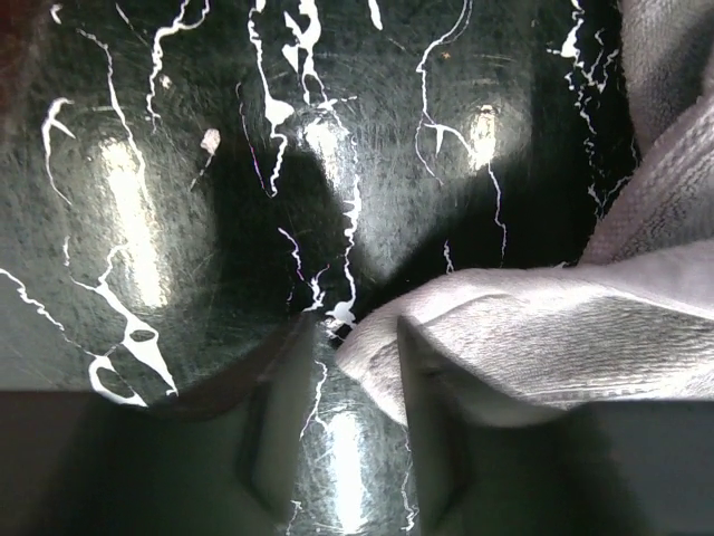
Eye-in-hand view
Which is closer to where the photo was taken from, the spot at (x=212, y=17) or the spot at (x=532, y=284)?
The spot at (x=212, y=17)
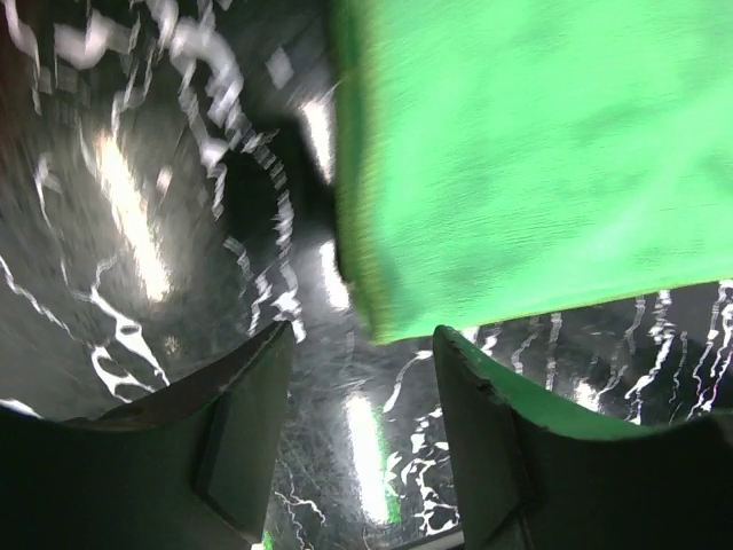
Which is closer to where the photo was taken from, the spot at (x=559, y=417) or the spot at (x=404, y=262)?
The spot at (x=559, y=417)
